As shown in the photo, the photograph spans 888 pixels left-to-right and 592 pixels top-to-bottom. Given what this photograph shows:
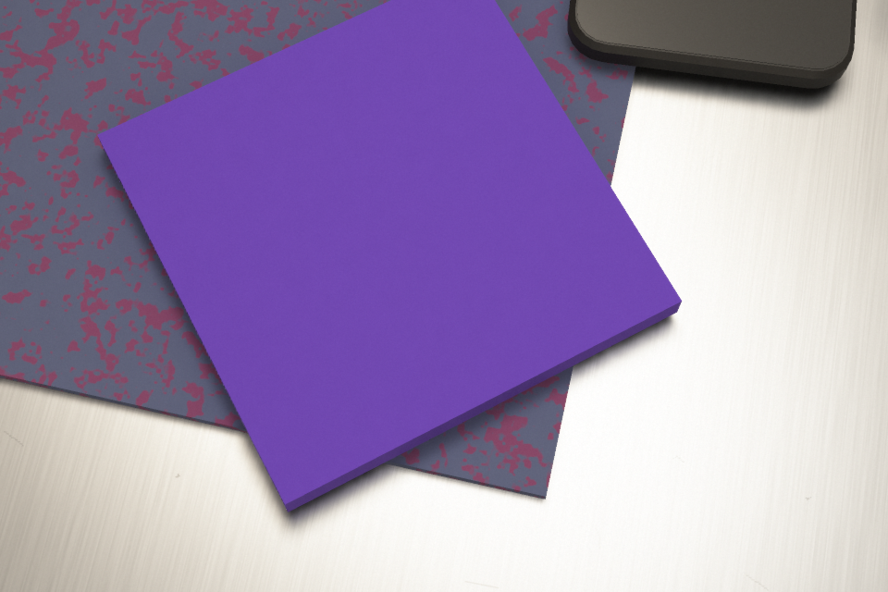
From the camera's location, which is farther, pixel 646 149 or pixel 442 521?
pixel 646 149

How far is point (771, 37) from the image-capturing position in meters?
0.404

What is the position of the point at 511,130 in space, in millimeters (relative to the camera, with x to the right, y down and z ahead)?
(17, -41, 394)

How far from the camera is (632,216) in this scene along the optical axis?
398mm

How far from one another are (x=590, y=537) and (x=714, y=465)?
0.034 metres

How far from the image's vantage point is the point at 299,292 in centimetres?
37.9

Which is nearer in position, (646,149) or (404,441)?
(404,441)

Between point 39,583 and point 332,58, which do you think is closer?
point 39,583

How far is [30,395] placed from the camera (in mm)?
381

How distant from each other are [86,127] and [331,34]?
0.217 ft

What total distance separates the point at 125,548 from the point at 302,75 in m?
0.123

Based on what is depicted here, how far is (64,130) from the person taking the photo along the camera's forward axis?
0.402 meters

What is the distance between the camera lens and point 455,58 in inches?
15.80

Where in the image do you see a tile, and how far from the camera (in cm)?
(384, 235), 38.4 cm

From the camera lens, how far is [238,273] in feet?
1.249

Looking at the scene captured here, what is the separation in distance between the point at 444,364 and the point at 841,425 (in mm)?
96

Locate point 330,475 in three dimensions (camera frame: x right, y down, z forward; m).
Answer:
(-0.026, 0.041, 0.364)

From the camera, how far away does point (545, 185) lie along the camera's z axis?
1.277 ft
